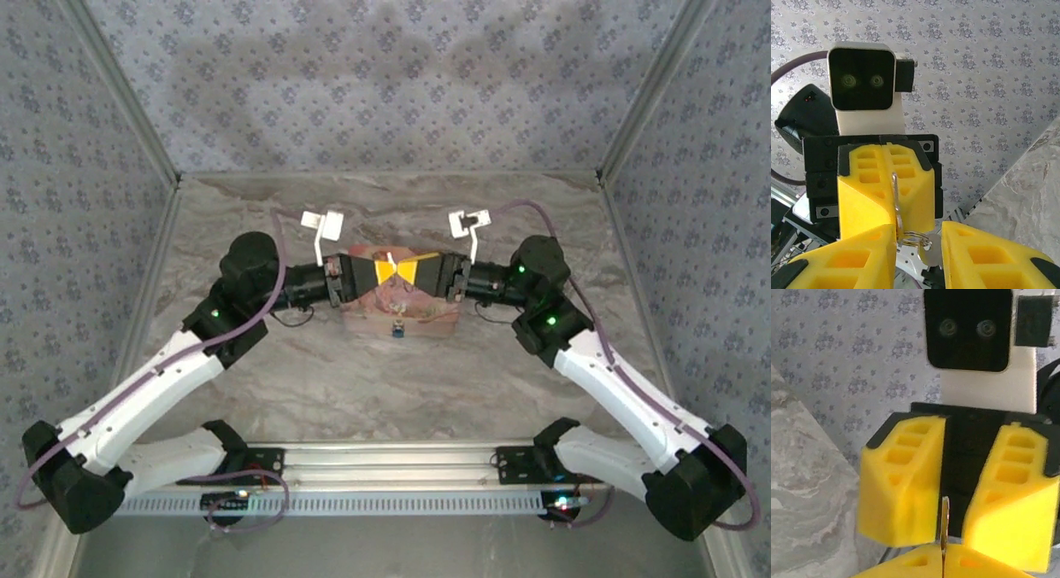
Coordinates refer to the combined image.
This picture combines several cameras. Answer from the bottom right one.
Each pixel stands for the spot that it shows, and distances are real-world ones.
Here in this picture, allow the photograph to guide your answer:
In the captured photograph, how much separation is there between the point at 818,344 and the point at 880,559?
1.526 ft

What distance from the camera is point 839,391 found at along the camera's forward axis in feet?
2.547

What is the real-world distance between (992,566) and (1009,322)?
115 millimetres

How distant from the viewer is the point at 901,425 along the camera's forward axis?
0.151m

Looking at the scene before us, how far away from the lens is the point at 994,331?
0.520 feet

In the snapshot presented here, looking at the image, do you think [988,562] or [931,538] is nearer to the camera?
[988,562]

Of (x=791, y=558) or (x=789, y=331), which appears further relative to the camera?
(x=789, y=331)

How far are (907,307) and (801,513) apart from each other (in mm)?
431

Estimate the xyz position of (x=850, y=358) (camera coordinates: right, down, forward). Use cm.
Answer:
(-13.7, -16.0, 74.8)

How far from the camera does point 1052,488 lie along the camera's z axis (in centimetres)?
10.9

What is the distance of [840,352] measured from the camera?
75.1 centimetres

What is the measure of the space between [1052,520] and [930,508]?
5.2 centimetres

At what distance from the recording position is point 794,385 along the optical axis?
2.627ft

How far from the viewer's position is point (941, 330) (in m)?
0.167

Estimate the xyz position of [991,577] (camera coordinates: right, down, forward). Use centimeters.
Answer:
(1.6, 3.0, 7.0)

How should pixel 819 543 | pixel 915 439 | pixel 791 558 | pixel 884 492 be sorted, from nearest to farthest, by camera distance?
pixel 884 492 → pixel 915 439 → pixel 791 558 → pixel 819 543

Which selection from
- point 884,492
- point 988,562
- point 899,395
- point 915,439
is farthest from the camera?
point 899,395

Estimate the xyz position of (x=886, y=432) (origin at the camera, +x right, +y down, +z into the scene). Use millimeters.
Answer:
(-12, -1, 146)

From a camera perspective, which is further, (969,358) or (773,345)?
(773,345)

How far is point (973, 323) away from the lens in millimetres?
160

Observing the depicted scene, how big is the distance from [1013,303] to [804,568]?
48.8cm

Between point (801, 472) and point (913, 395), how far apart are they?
0.271 metres

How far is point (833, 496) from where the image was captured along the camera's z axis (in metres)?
0.648
